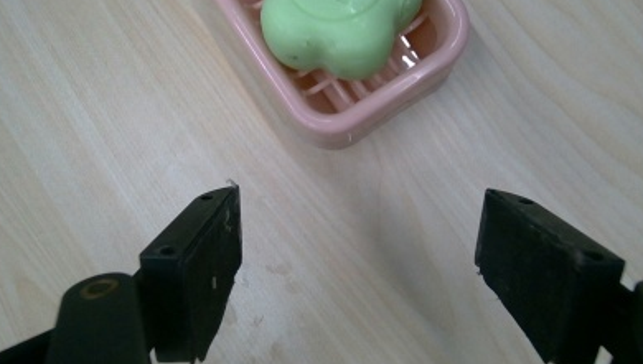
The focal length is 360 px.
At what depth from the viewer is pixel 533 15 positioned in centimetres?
17.2

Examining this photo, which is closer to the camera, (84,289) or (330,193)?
(84,289)

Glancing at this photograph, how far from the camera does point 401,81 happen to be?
0.142 metres

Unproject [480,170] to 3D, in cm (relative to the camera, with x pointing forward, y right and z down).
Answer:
(17.0, 7.6, -0.6)

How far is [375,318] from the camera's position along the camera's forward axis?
0.172 m

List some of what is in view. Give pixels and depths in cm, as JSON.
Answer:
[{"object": "soap", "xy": [338, 23], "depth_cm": 12.7}, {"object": "dish", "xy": [363, 116], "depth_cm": 14.3}]

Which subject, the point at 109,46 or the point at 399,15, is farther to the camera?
the point at 109,46

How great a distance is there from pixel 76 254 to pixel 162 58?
111 millimetres

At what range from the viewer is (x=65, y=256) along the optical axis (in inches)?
7.26

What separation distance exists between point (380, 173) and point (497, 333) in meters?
0.093

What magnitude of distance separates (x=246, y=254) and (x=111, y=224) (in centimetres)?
7.2

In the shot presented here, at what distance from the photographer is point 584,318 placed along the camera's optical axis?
66 millimetres

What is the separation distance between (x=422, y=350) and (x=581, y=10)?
0.180 metres

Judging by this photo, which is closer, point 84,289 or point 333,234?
point 84,289

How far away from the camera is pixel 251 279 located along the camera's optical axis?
0.177m

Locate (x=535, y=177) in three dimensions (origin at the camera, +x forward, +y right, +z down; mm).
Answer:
(168, 101, -2)

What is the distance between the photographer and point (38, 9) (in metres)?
0.193

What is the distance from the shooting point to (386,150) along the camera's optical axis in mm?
174
